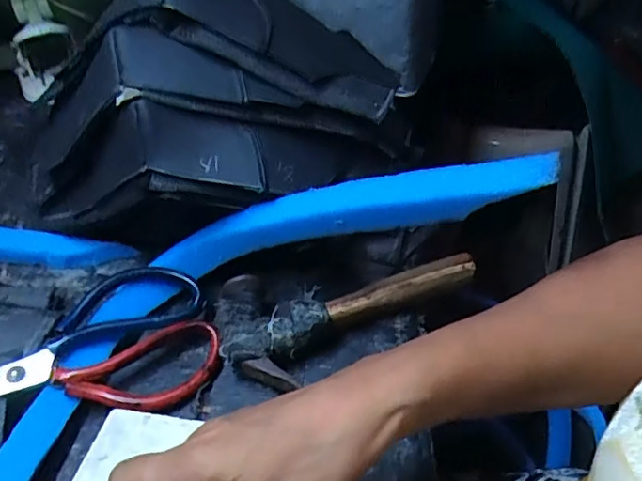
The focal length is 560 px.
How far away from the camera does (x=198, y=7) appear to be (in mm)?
361

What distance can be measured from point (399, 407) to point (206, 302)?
21.0cm

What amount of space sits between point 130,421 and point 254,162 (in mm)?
176

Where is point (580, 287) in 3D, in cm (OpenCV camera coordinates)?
(13.5, 2.5, 28.4)

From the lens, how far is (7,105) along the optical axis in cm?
65.7

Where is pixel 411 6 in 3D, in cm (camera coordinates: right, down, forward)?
(9.3, -24.1, 57.0)

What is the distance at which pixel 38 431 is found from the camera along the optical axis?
34.1 cm

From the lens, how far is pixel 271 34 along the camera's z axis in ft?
1.214

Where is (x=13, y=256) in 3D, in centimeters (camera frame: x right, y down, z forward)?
(-25.0, 1.3, 47.0)

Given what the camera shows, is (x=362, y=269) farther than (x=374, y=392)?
Yes

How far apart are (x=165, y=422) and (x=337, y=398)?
146 mm

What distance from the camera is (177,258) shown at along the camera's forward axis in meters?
0.421

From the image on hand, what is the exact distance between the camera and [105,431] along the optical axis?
0.335 metres

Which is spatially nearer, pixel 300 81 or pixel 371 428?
pixel 371 428

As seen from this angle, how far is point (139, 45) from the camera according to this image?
362 mm

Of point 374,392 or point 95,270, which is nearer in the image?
point 374,392

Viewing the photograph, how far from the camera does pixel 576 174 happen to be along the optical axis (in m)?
1.005

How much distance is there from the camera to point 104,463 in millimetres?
321

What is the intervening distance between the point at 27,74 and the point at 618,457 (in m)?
0.714

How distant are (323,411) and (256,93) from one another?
0.713 ft

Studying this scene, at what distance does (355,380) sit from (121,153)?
228mm

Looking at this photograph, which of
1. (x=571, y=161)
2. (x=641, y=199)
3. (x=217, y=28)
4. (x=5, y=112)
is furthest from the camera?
(x=641, y=199)

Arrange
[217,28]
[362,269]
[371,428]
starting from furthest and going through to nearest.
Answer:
[362,269] → [217,28] → [371,428]
